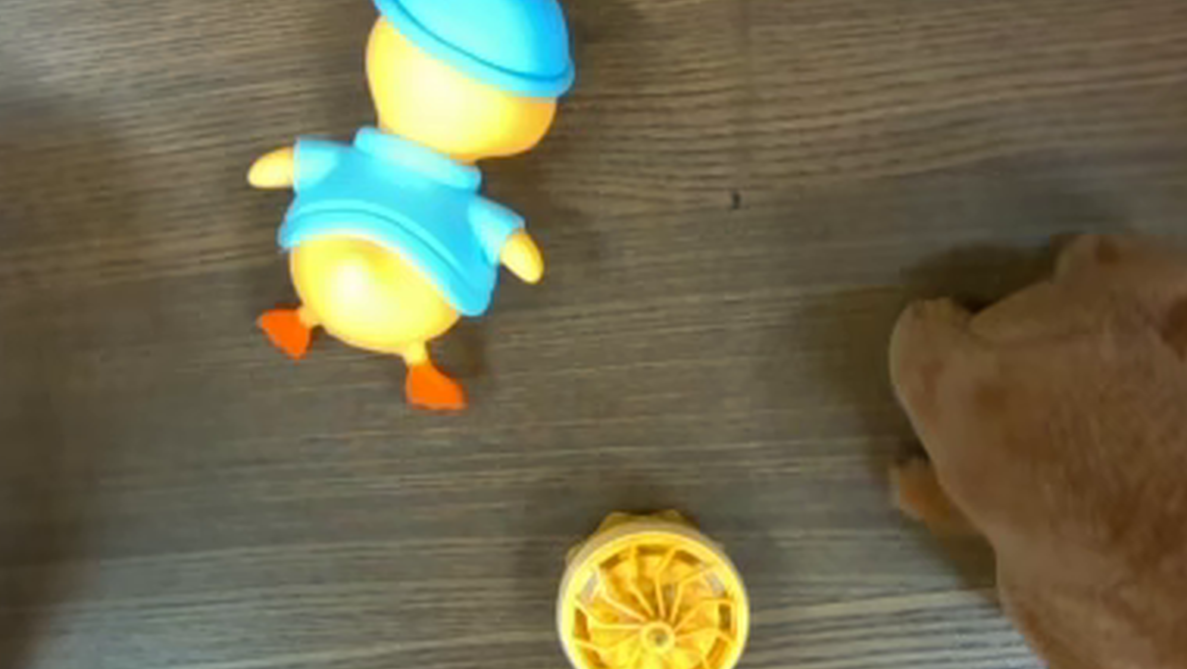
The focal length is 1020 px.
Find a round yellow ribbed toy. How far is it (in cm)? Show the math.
Pixel: (657, 598)
Opposite edges: (560, 609), (748, 609)
Span in pixels = 748 - 560 = 188 px
True span: about 5.0 cm
Depth = focal length * true span / span in pixels = 1020 * 5.0 / 188 = 27.1 cm
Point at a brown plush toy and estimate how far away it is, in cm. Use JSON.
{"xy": [1129, 404], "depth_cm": 20.6}
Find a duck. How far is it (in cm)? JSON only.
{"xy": [398, 242], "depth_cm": 24.4}
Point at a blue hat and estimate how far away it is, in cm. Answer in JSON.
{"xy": [470, 4], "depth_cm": 24.0}
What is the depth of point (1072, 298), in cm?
23.1
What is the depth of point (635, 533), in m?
0.270
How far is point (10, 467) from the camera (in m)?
0.307
